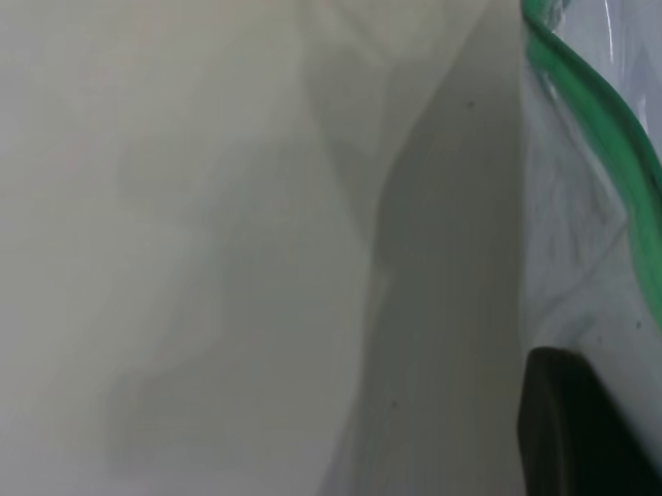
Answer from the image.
The picture puts the surface at (13, 202) at a depth of 184 mm.
Relative to the camera, the surface at (345, 269) sits at a depth of 203 mm.
From the look of it, the surface at (263, 282) is 193 mm from the camera.
The surface at (339, 381) and the surface at (341, 268) are 38 mm apart.
From the surface at (345, 269) to the surface at (263, 282) it is 28 mm.
A string stretched from the surface at (342, 292) to the surface at (332, 279) would measure 6 mm.
